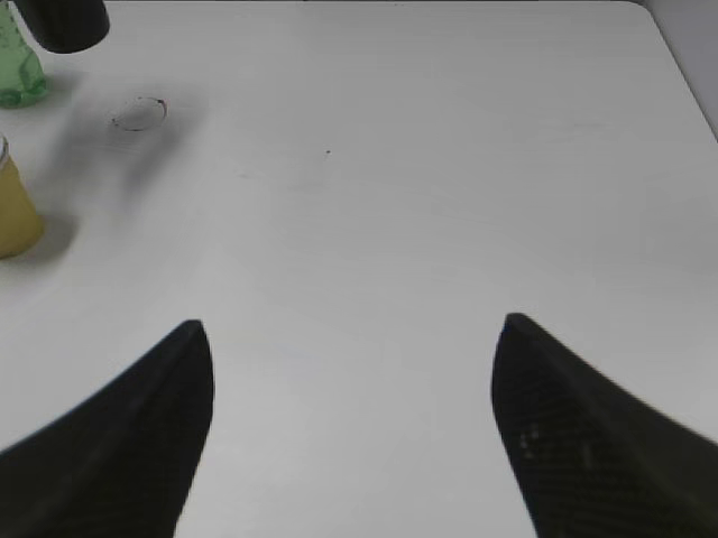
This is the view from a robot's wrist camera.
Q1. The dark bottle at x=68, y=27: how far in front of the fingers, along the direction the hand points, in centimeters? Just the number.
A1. 34.8

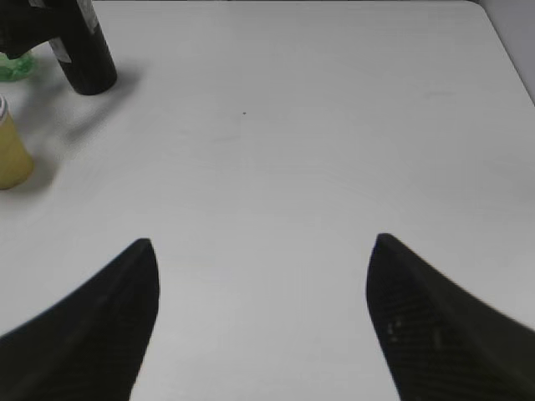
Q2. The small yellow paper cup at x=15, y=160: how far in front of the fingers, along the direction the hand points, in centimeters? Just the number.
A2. 29.1

